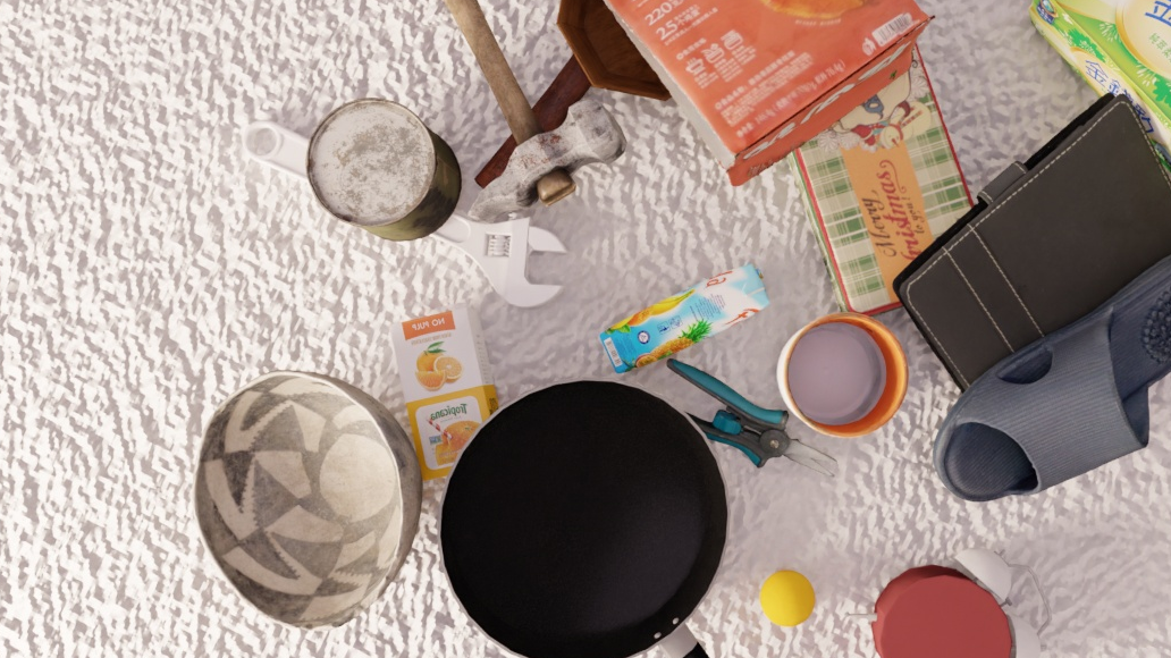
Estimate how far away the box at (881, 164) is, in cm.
76.6
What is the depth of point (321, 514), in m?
0.704
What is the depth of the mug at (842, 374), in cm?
73.0
